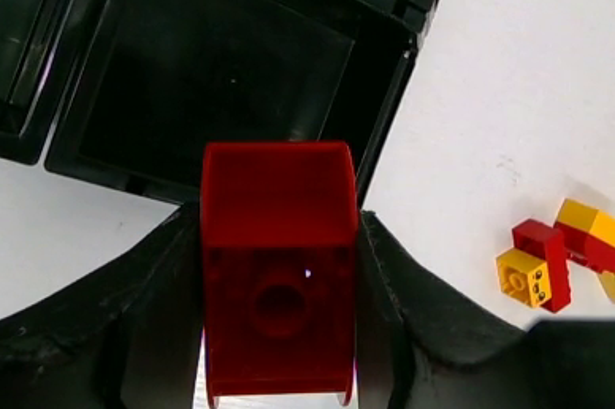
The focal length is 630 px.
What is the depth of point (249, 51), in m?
0.338
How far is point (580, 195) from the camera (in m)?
0.496
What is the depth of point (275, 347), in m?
0.137
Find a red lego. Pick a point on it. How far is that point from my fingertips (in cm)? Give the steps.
Where the fingertips would meet: at (278, 221), depth ≈ 14.9 cm
Red lego: at (281, 217), depth ≈ 13.7 cm
Ahead = object depth − fingertip depth = 13.7 − 14.9 = -1.2 cm
Right of the fingertips ≈ 0.1 cm
Down from the fingertips ≈ -0.2 cm
Straight-line distance = √(ahead² + right² + down²) = √((-1.2)² + 0.1² + (-0.2)²) = 1.2 cm
